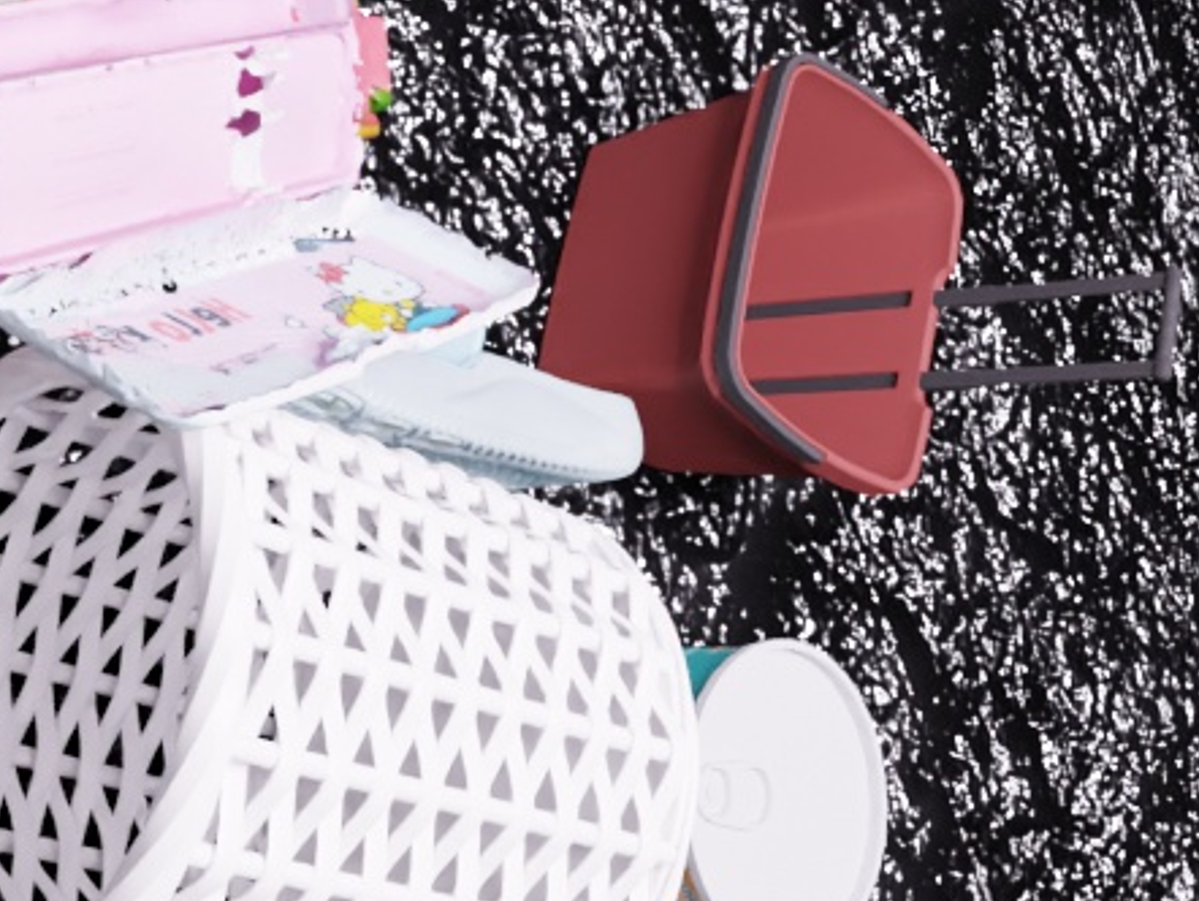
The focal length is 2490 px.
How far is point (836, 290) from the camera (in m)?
0.86
